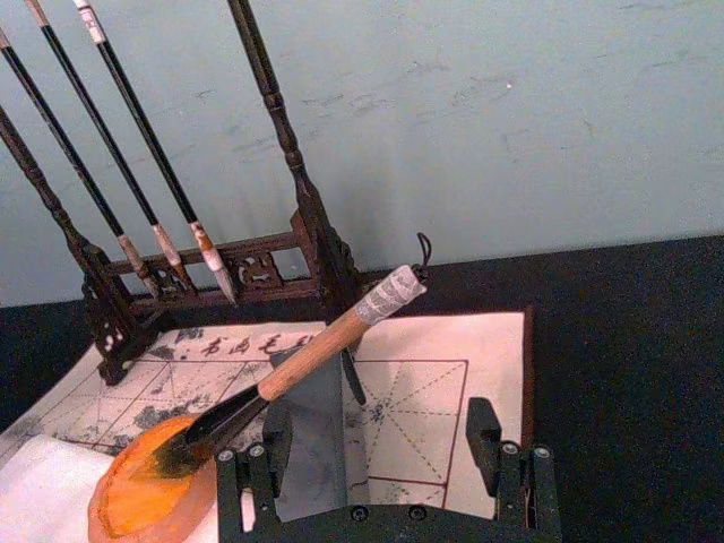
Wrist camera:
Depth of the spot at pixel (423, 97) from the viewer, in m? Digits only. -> 0.375
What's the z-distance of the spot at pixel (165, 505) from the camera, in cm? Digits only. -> 27.5
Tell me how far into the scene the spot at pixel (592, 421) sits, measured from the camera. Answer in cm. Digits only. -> 25.5
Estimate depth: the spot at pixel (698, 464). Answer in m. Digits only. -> 0.220
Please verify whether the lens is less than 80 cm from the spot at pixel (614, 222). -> Yes.
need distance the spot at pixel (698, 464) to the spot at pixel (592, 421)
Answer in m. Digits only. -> 0.050
